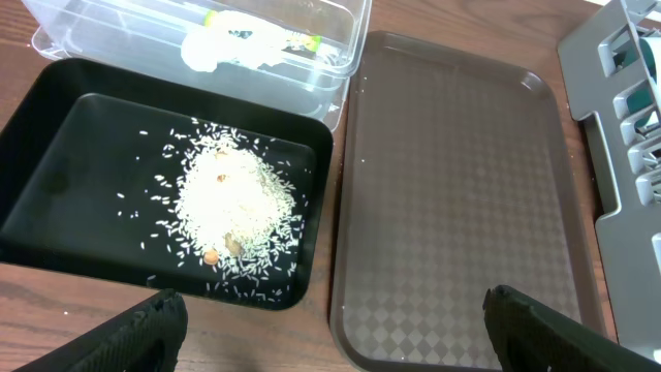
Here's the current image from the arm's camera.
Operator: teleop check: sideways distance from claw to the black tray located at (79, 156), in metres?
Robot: To line the gripper up with the black tray located at (79, 156), it needs to move 0.240 m left.
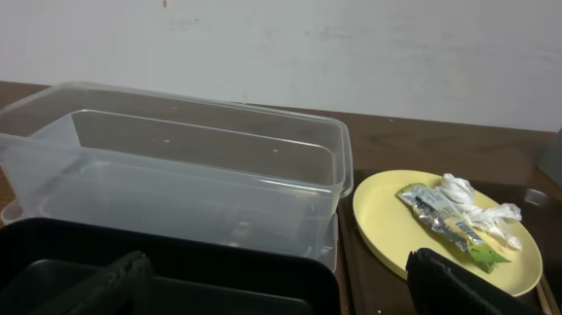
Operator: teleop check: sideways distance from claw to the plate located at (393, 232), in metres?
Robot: To line the gripper up with the plate located at (393, 232), it needs to move 0.124 m right.
